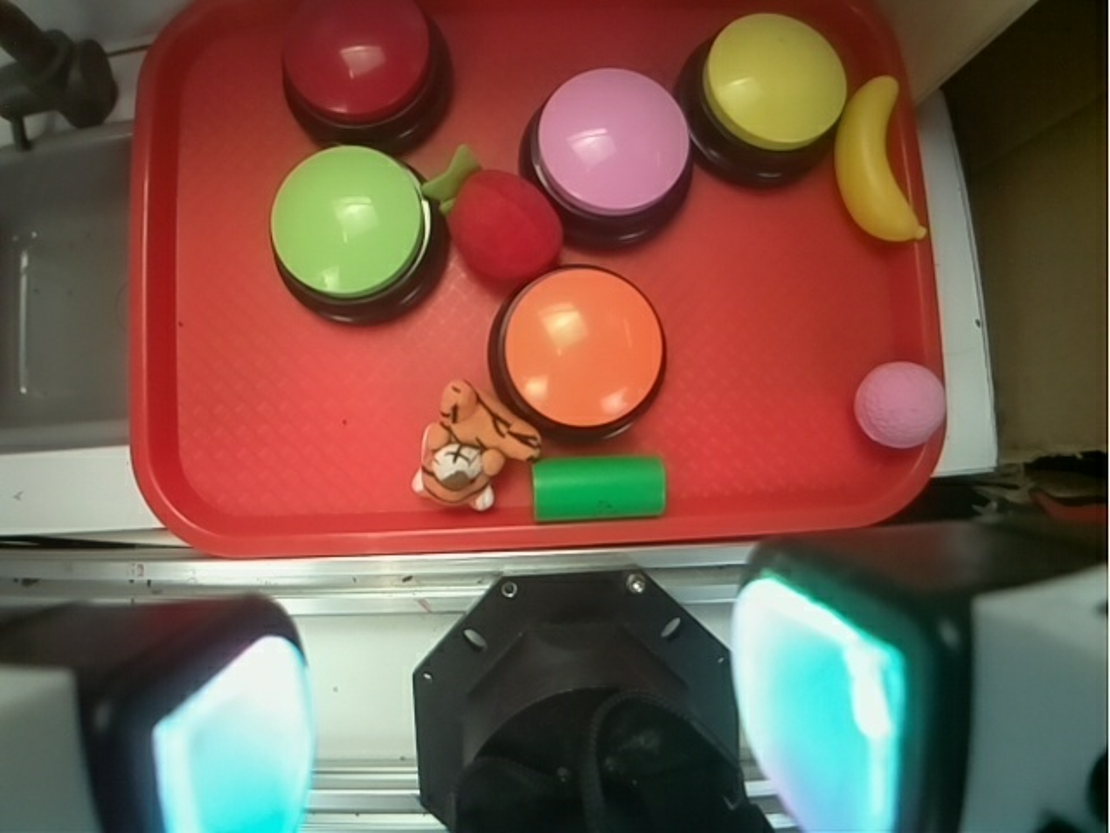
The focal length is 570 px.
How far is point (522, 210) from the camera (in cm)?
26.4
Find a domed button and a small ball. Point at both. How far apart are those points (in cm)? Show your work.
Domed button: pixel (607, 143), depth ≈ 26.9 cm
Small ball: pixel (901, 403), depth ≈ 26.6 cm
Difference in the image plane ≈ 18.8 cm
Depth difference = 26.9 - 26.6 = 0.3 cm
Straight-line distance = sqrt(difference in the image plane^2 + depth difference^2) = sqrt(18.8^2 + 0.3^2) = 18.8 cm
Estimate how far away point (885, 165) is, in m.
0.277
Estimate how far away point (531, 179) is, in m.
0.282
